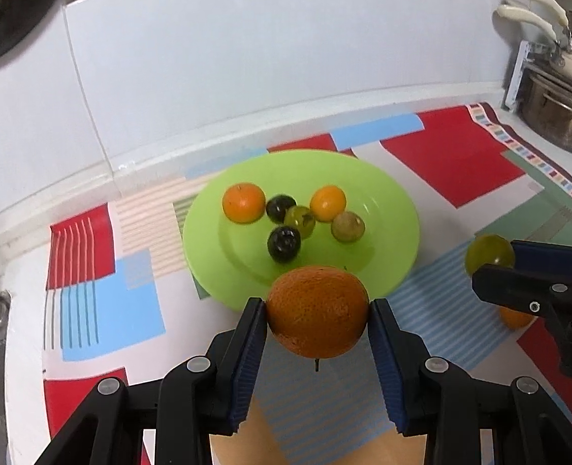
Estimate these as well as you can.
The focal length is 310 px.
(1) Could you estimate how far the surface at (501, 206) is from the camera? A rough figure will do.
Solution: 0.30 meters
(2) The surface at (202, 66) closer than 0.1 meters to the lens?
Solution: nope
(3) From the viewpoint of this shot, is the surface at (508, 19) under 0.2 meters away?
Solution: nope
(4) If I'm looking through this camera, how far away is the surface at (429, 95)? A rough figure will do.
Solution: 0.42 meters
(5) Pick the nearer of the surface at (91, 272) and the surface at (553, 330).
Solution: the surface at (553, 330)
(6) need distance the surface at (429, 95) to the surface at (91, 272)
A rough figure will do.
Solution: 0.52 meters
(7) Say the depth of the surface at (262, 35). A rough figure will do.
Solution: 0.29 meters
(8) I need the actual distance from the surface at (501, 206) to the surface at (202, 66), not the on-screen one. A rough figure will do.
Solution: 0.37 meters
